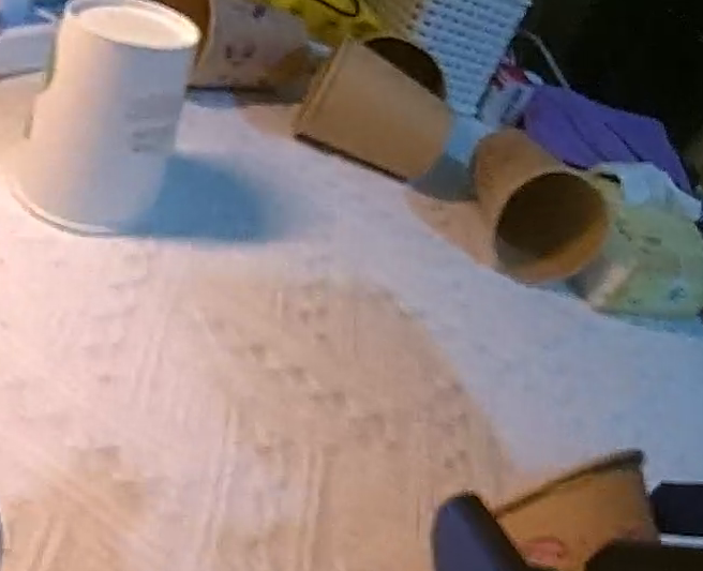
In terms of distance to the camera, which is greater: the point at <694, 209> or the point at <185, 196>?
point at <694, 209>
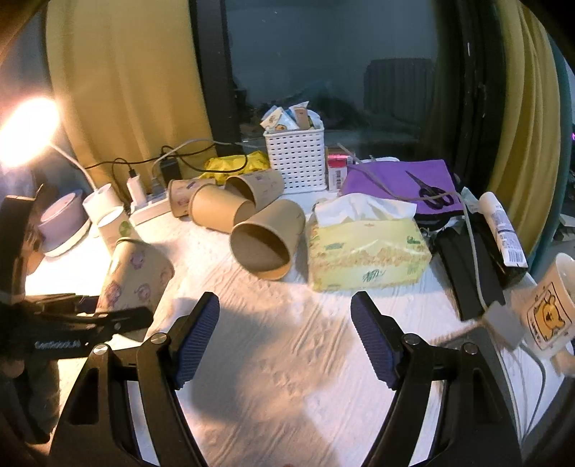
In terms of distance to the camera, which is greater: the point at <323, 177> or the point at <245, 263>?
point at <323, 177>
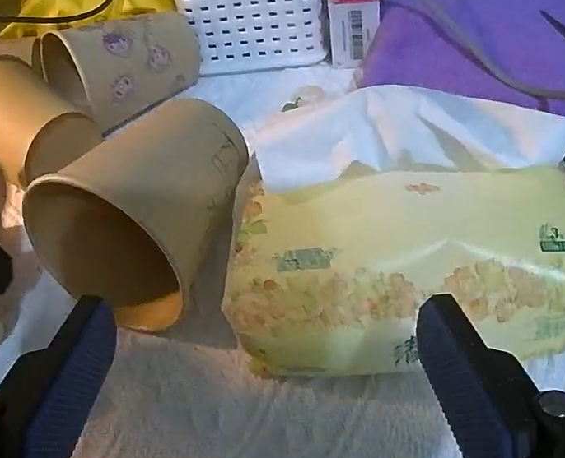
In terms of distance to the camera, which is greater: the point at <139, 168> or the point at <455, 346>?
point at <139, 168>
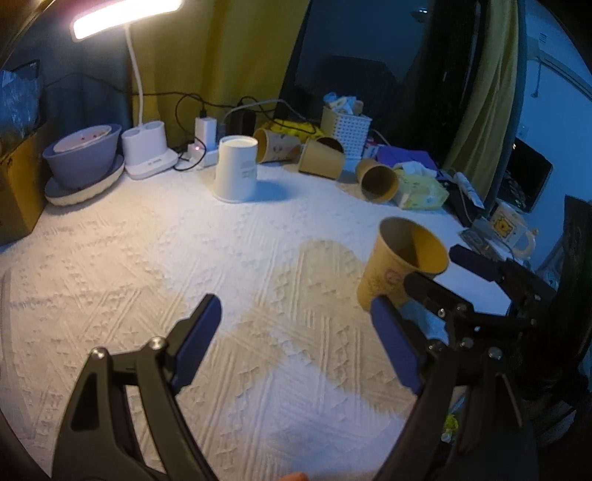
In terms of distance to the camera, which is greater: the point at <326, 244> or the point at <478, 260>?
point at <326, 244>
